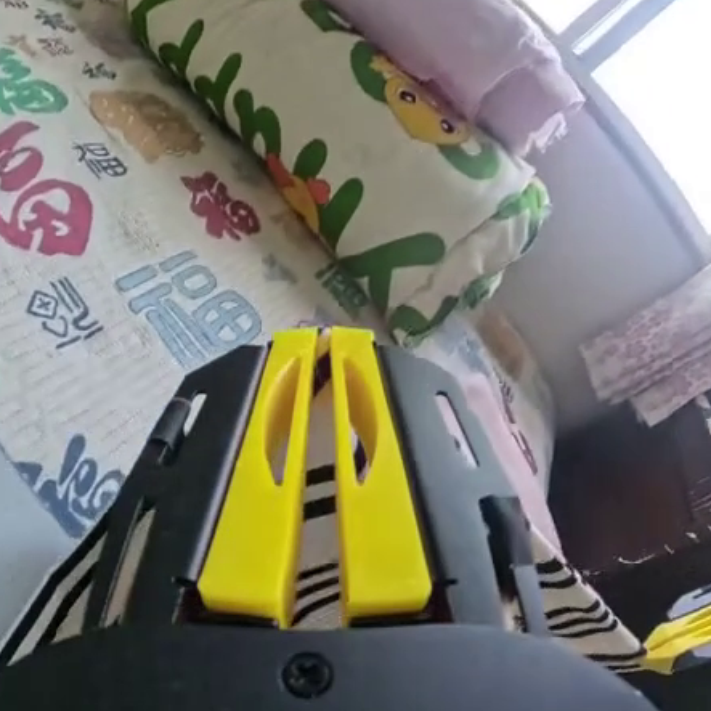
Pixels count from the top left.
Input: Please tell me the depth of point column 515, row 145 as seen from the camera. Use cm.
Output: 78.2 centimetres.
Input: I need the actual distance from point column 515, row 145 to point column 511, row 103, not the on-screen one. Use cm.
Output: 8.7 centimetres.
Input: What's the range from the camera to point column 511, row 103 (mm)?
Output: 718 millimetres.
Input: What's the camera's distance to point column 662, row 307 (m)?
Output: 1.154 metres.
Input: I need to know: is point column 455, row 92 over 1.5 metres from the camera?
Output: No.
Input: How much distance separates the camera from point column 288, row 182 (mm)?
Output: 787 millimetres.
